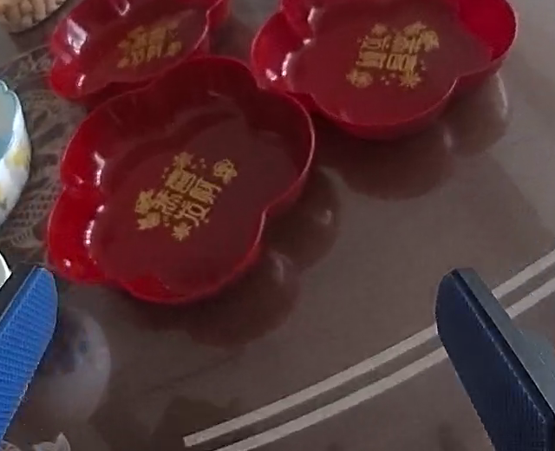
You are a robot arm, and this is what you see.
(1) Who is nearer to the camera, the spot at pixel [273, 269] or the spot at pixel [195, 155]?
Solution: The spot at pixel [273, 269].
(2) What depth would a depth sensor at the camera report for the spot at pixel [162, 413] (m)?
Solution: 0.287 m.
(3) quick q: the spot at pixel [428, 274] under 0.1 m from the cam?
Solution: No.
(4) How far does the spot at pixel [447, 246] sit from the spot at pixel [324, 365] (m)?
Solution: 0.092 m.
